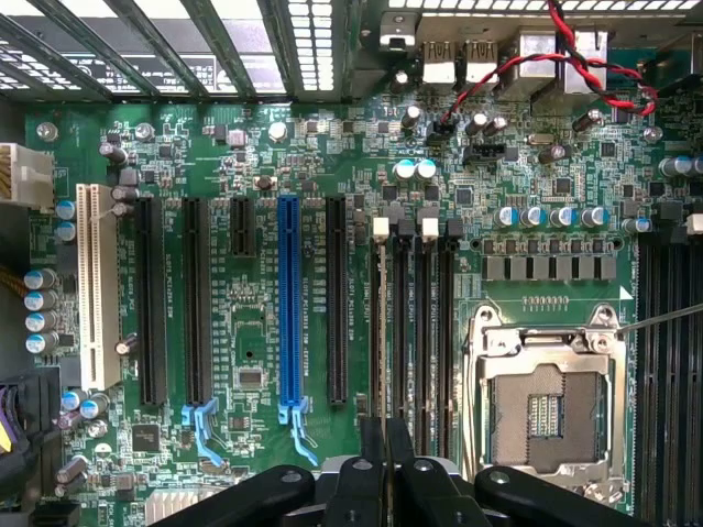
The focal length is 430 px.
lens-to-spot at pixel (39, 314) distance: 7.2 inches
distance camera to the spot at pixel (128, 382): 7.6 inches
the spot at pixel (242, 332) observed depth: 7.7 inches
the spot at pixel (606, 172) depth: 7.8 inches
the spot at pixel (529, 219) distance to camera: 7.5 inches
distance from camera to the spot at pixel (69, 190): 7.5 inches
